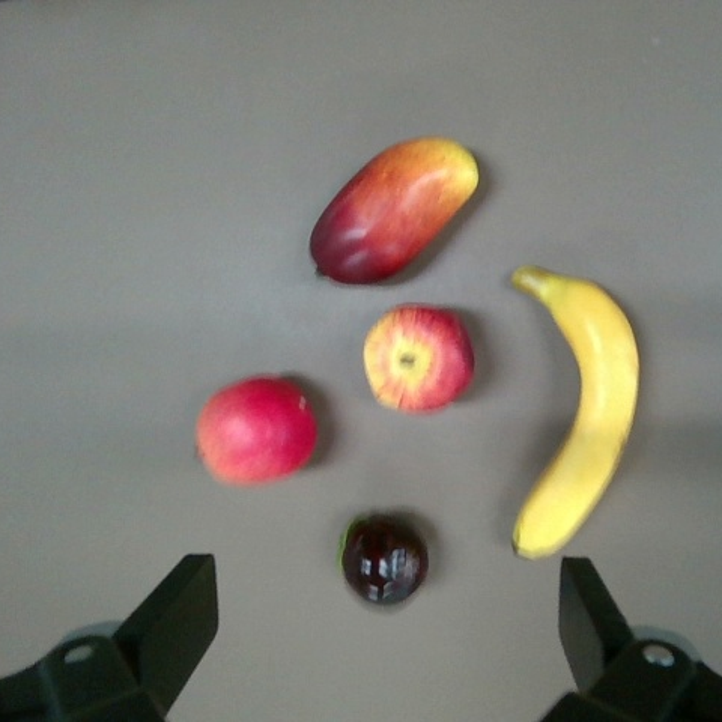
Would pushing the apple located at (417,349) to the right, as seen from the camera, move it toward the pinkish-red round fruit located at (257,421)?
no
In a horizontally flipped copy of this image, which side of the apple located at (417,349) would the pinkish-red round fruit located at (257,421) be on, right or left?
right
